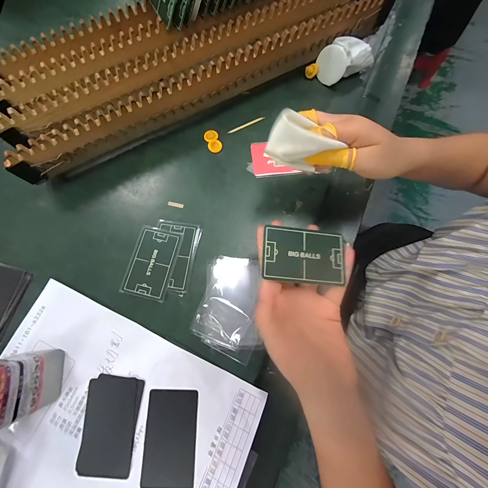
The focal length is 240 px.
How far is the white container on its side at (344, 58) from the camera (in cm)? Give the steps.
Edge pixels: (316, 74), (371, 48)
True size ≈ 9.7 cm
Size in the image = √((371 − 316)² + (74 − 48)²) = 61 px
Depth = focal length × true size / size in the image = 240 × 9.7 / 61 = 38.2 cm
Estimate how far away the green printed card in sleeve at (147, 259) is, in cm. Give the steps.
Edge pixels: (161, 230), (140, 296)
True size ≈ 8.9 cm
Size in the image = √((161 − 140)² + (296 − 230)²) = 69 px
Depth = focal length × true size / size in the image = 240 × 8.9 / 69 = 31.0 cm
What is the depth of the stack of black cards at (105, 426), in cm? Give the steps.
Edge pixels: (118, 376), (101, 478)
True size ≈ 11.1 cm
Size in the image = √((118 − 101)² + (478 − 376)²) = 103 px
Depth = focal length × true size / size in the image = 240 × 11.1 / 103 = 25.9 cm
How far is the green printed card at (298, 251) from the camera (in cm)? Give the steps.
Edge pixels: (262, 255), (344, 255)
True size ≈ 8.1 cm
Size in the image = 344 − 262 = 82 px
Depth = focal length × true size / size in the image = 240 × 8.1 / 82 = 23.7 cm
